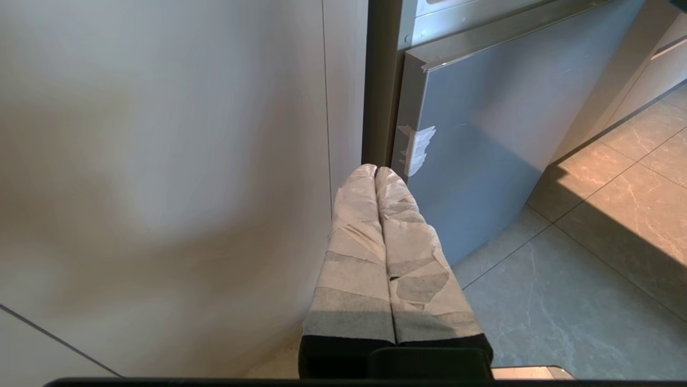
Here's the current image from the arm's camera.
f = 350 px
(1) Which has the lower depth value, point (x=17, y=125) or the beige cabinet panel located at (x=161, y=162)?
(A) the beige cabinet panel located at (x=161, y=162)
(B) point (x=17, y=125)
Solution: B
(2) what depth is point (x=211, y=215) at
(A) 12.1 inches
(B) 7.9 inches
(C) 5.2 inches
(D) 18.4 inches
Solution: D
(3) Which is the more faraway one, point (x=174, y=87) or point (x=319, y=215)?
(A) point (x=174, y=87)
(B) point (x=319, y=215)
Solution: B
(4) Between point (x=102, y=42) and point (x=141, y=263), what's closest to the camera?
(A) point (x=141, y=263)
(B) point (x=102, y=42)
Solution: B
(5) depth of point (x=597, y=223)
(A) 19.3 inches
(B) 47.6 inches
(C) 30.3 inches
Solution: B
